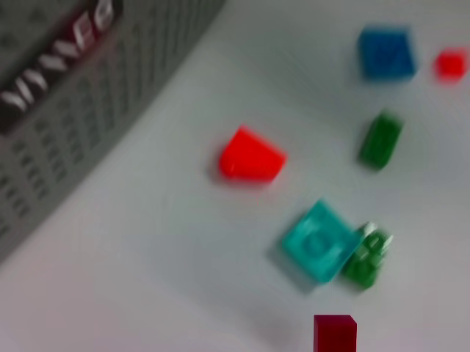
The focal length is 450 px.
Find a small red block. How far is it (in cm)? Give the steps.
Pixel: (250, 158)
Endpoints: (227, 146), (274, 177)
Apparent size = √((274 - 227)² + (177 - 146)²) = 56 px
Real size ≈ 3.1 cm
Distance = focal length × real size / apparent size = 450 × 3.1 / 56 = 24.9 cm
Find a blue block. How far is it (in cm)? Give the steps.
Pixel: (320, 242)
Endpoints: (298, 222), (344, 264)
Apparent size = √((344 - 298)² + (264 - 222)²) = 62 px
Real size ≈ 3.2 cm
Distance = focal length × real size / apparent size = 450 × 3.2 / 62 = 23.2 cm
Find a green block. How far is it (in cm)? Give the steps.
Pixel: (380, 141)
Endpoints: (370, 166), (392, 115)
Apparent size = √((392 - 370)² + (166 - 115)²) = 56 px
Real size ≈ 3.6 cm
Distance = focal length × real size / apparent size = 450 × 3.6 / 56 = 28.9 cm
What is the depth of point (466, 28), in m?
0.329
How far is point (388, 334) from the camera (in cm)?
23.9
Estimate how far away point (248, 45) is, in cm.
28.4
